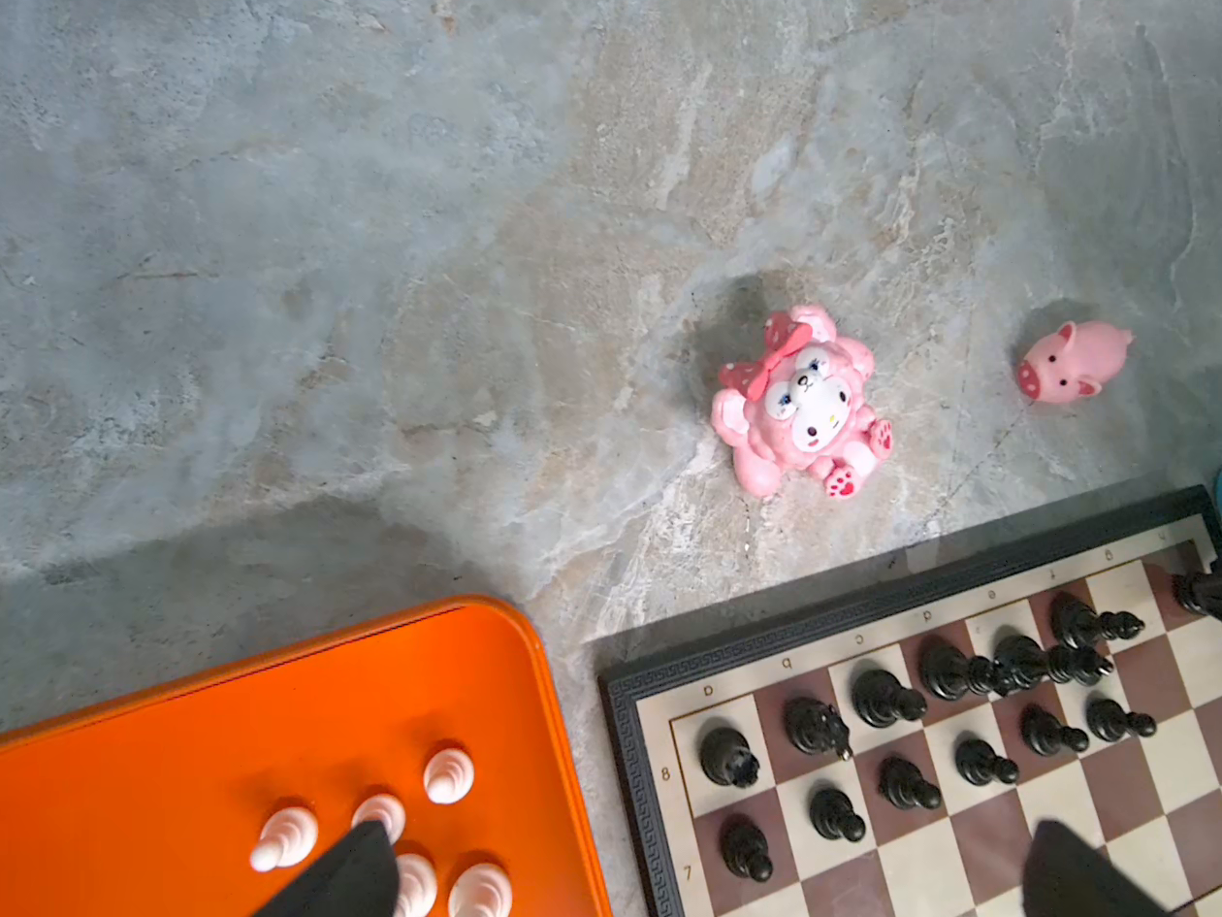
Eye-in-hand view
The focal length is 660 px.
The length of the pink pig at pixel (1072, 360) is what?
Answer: approximately 47 millimetres
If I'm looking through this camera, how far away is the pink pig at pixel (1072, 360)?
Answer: approximately 289 millimetres
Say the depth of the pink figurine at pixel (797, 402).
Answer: approximately 238 millimetres
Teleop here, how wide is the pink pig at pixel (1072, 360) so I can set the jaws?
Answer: approximately 32 millimetres
